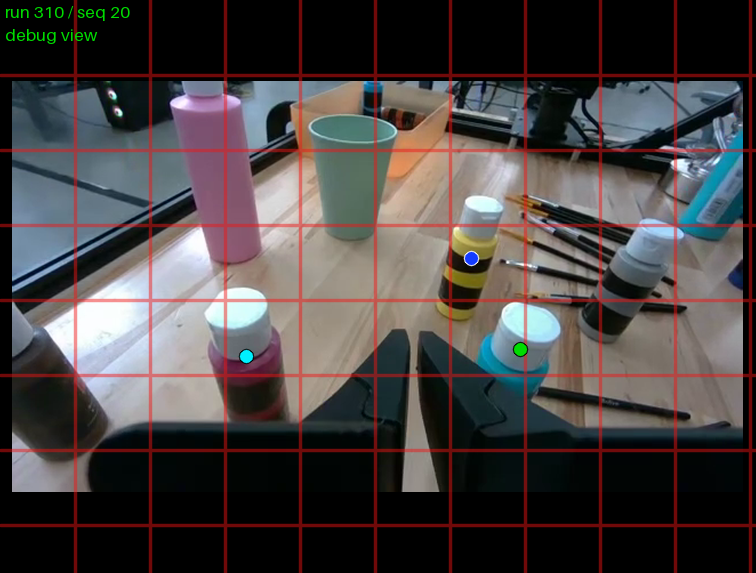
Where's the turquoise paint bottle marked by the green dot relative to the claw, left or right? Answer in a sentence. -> To reach the turquoise paint bottle marked by the green dot, the hand has to go right.
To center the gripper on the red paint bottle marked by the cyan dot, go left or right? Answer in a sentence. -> Relative to the gripper, the red paint bottle marked by the cyan dot is on the left.
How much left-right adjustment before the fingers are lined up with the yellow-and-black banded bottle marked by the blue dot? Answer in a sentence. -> The side-to-side move that centers the gripper on the yellow-and-black banded bottle marked by the blue dot is 5.7cm right.
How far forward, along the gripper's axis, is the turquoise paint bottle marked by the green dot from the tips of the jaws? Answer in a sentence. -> Moving straight along its axis, the tool tip reaches the level of the turquoise paint bottle marked by the green dot after 5.9cm.
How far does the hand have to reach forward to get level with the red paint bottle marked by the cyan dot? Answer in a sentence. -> Looking down the gripper's axis, the fingertips are behind the red paint bottle marked by the cyan dot by 5.9cm.
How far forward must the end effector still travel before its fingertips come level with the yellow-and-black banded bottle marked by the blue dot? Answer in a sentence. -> Depth-wise, along the approach, the yellow-and-black banded bottle marked by the blue dot lies in front of the fingers by 17.0cm.
